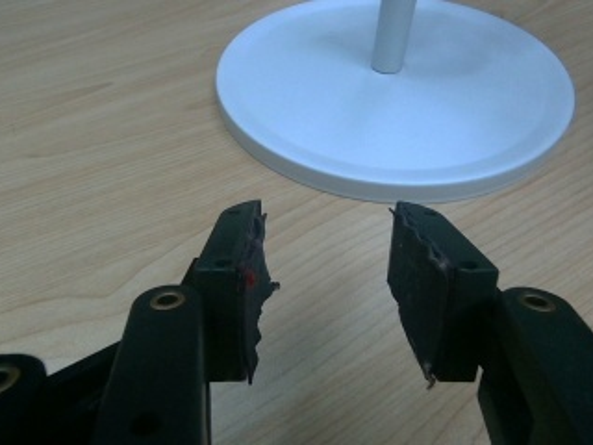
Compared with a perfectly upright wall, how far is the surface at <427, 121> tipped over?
89°
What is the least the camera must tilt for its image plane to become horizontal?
39°
